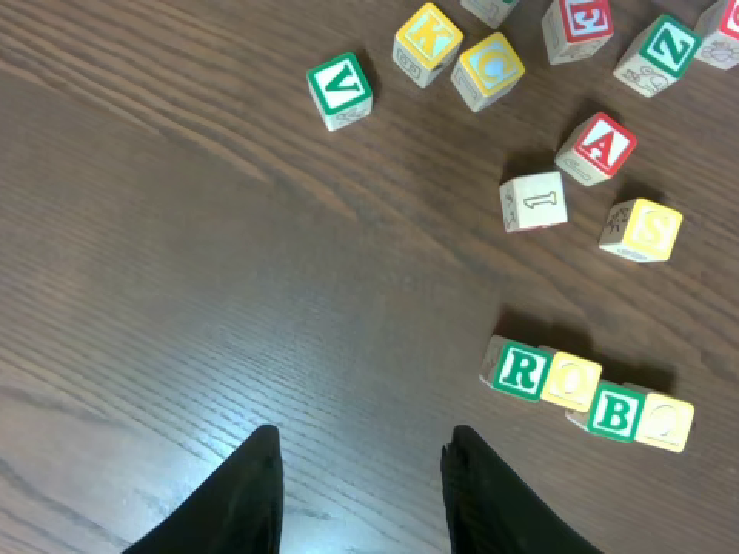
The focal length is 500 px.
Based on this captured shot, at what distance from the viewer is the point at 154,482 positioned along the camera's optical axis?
0.318 meters

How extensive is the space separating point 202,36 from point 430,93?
0.500 ft

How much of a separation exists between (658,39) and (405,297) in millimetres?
216

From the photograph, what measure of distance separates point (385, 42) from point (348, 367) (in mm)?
211

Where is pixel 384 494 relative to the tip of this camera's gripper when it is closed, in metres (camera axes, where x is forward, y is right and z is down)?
(0.227, 0.012, 0.107)

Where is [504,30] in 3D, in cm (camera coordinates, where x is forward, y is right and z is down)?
(32.6, 8.8, -16.1)

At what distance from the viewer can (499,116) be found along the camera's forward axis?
325 mm

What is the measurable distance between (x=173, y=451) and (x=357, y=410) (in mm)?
122

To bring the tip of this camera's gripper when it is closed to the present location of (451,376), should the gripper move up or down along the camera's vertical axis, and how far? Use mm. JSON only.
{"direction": "down", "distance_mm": 30}

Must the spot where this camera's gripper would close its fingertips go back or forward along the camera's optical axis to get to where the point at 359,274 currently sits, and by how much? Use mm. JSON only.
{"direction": "forward", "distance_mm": 227}

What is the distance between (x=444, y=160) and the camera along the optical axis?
32.4cm

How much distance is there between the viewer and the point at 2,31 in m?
0.317

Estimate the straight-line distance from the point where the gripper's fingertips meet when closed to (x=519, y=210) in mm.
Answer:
231

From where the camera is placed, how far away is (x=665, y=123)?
0.328 meters

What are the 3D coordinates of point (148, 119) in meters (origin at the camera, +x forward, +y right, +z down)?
(0.319, -0.143, -0.102)

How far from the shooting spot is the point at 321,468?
0.321 meters

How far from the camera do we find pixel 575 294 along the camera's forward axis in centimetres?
32.6

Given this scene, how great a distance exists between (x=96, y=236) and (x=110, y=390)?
100mm

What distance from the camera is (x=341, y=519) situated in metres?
0.321

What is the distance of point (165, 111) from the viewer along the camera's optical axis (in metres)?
0.320

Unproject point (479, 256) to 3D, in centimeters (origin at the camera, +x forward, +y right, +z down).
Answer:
(32.4, 7.1, -1.3)

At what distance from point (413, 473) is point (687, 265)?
8.81 inches
